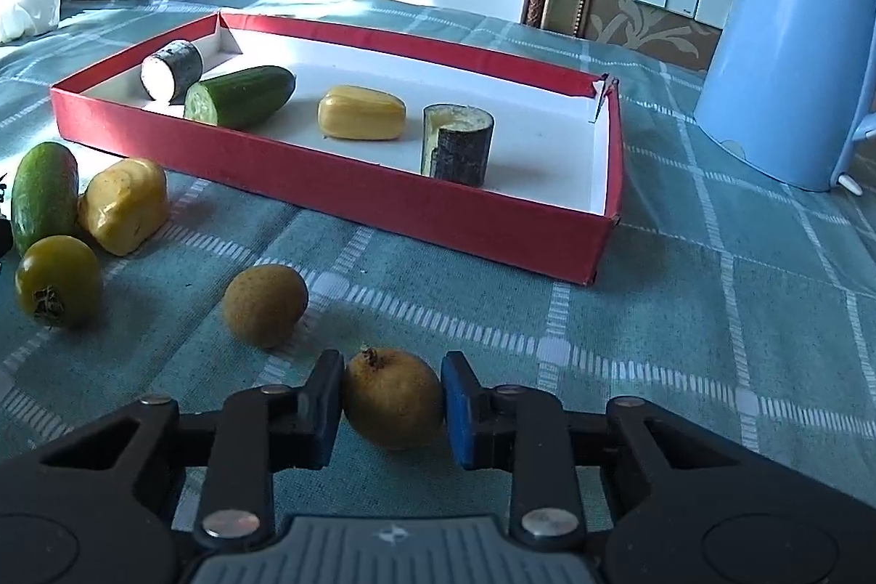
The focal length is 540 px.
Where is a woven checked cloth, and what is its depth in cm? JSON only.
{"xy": [760, 332], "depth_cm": 21.1}
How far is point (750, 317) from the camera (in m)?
0.220
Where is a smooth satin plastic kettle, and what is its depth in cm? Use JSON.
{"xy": [811, 56], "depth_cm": 30.4}
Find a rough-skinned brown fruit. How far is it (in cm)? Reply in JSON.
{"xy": [393, 397], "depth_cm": 12.6}
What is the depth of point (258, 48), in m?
0.413
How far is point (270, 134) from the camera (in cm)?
30.3
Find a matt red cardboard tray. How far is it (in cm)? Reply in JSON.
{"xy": [368, 201], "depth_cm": 23.5}
